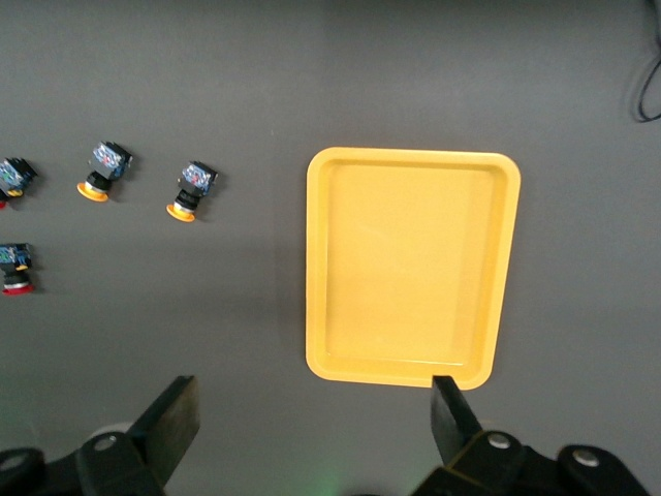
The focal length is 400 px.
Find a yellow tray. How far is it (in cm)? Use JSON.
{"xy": [411, 226], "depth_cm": 54.3}
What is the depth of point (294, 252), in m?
0.574
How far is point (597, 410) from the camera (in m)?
0.595
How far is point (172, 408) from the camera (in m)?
0.130
